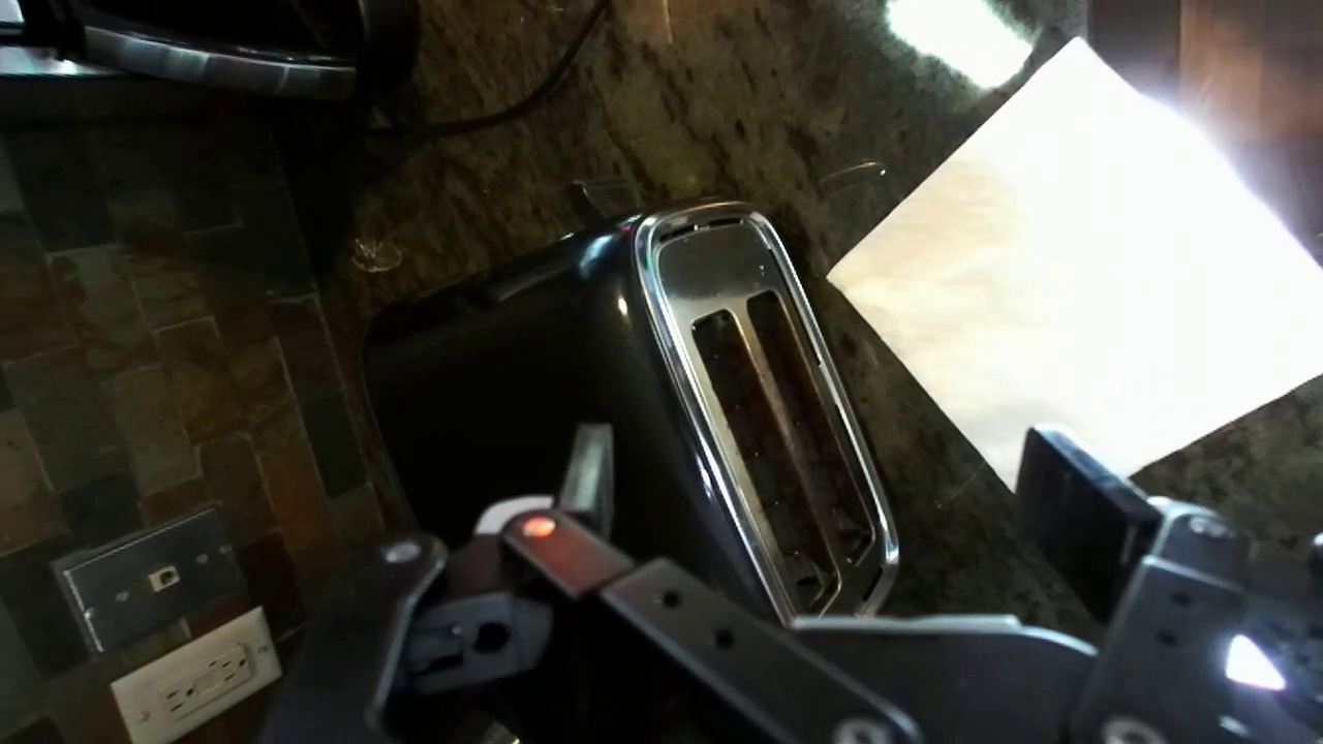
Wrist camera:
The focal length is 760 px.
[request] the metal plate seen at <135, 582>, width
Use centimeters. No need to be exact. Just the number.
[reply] 8
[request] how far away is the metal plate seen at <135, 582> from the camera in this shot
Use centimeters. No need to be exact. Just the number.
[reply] 61
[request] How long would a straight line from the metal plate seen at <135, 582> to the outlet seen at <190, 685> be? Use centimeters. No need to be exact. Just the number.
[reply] 10
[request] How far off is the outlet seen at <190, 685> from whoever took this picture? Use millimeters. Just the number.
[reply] 646
